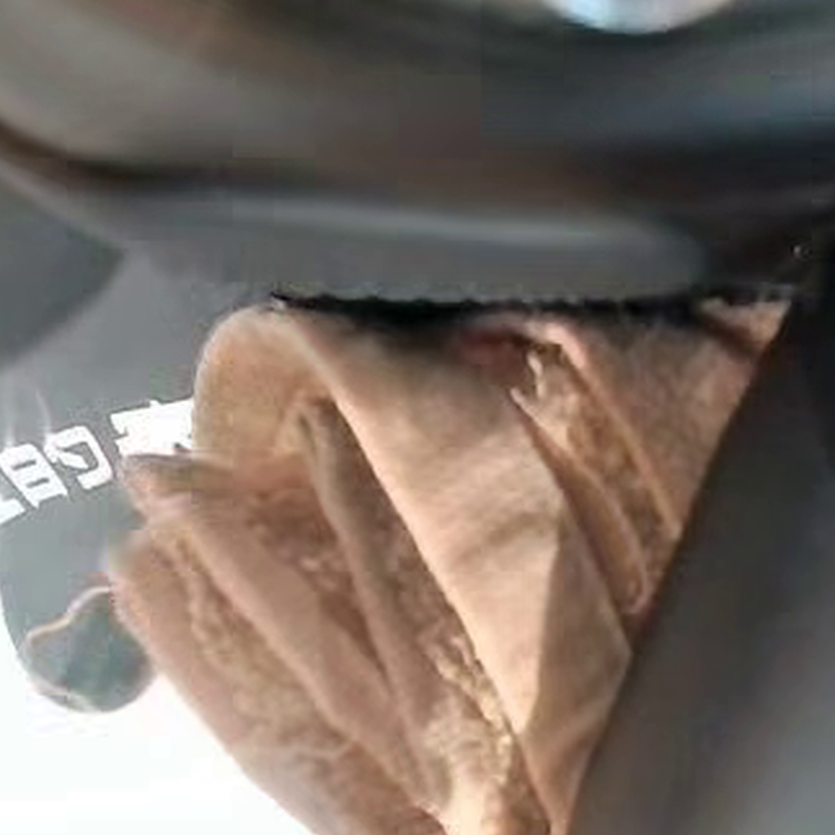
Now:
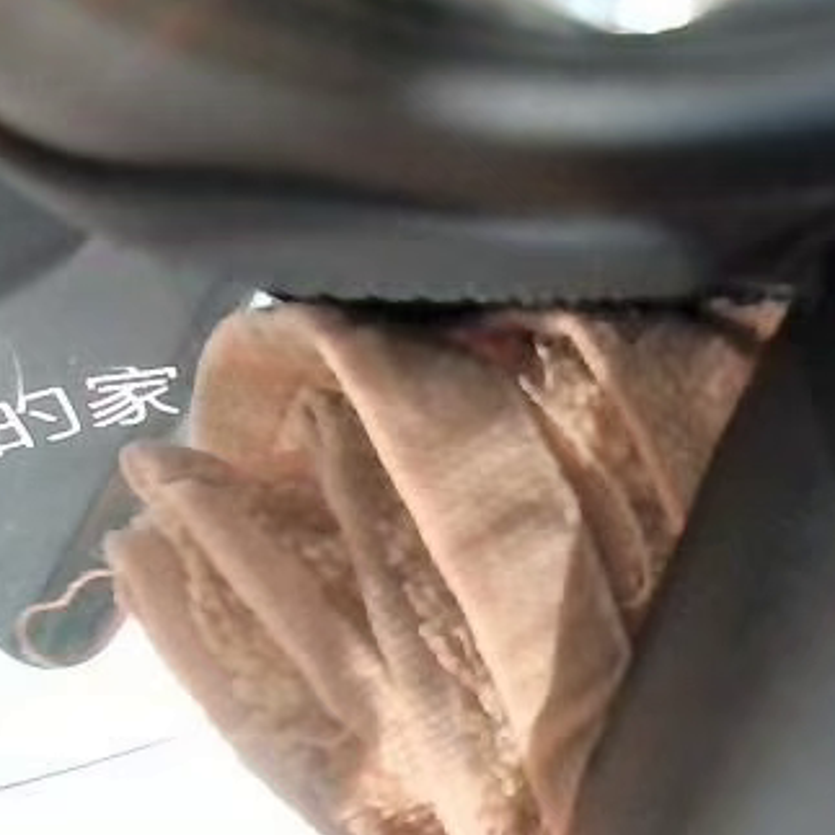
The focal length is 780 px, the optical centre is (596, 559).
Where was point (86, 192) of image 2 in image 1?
on the gripper
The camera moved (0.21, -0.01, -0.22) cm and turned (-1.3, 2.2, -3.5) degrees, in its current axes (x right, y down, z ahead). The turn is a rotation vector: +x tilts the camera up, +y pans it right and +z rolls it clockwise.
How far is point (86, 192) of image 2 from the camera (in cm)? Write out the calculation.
In image 1: it moves with the camera, so can't triangulate
Estimated depth: about 5.7 cm
